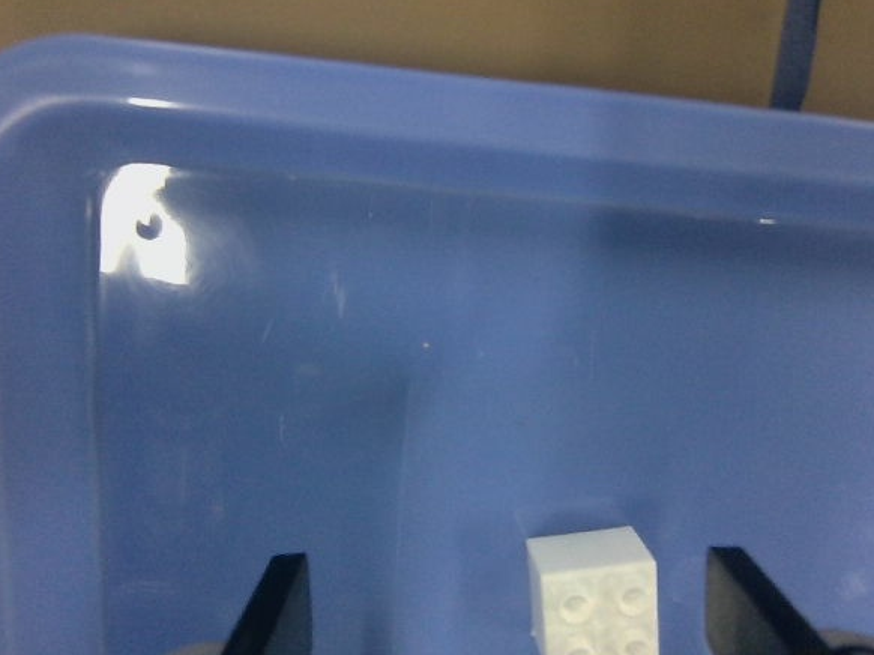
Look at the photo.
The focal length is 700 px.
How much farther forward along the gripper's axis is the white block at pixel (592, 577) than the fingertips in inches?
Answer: 1 inch.
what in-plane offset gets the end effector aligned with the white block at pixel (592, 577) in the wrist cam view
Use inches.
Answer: 1 inch to the right; 1 inch down.
